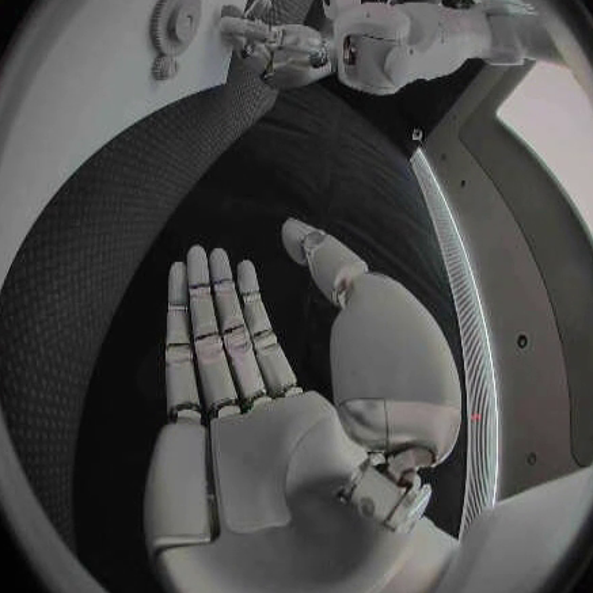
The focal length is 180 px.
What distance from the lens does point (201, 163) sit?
0.950 feet

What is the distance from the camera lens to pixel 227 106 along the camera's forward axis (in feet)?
0.871

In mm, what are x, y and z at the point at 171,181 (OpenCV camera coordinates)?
(-192, -139, 221)

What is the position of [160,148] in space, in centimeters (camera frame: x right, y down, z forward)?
(-17.2, -14.6, 16.3)

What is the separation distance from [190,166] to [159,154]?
97 mm

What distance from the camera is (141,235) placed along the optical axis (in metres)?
0.199

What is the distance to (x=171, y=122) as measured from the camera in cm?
15.8

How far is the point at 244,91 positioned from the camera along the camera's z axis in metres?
0.295

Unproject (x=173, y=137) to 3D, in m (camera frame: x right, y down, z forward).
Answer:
(-0.167, -0.167, 0.176)

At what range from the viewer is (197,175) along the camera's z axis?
29.7 cm

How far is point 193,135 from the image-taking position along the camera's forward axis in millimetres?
217

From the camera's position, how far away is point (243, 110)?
13.46 inches

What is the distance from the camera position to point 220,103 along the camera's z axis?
0.786 ft
